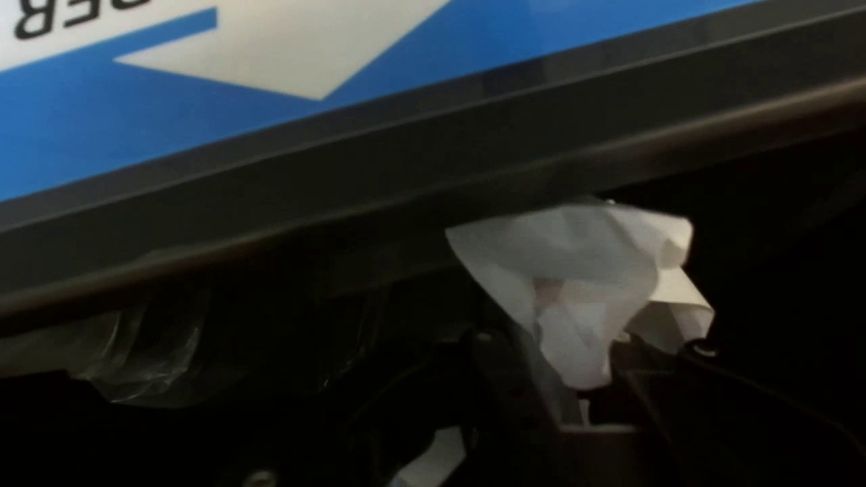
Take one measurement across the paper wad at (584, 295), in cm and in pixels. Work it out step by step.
Physical size ≈ 4.4 cm
Edge pixels: (562, 205), (607, 384)
Size in the image = √((607 − 562)² + (384 − 205)²) = 185 px
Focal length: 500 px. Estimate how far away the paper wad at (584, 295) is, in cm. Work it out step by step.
Distance = focal length × physical size ÷ size in the image = 500 × 4.4 ÷ 185 = 11.9 cm
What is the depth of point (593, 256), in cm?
11.3
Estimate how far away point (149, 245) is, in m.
0.10
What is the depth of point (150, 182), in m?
0.11
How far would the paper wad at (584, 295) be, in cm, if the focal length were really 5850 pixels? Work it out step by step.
Distance = focal length × physical size ÷ size in the image = 5850 × 4.4 ÷ 185 = 139.1 cm
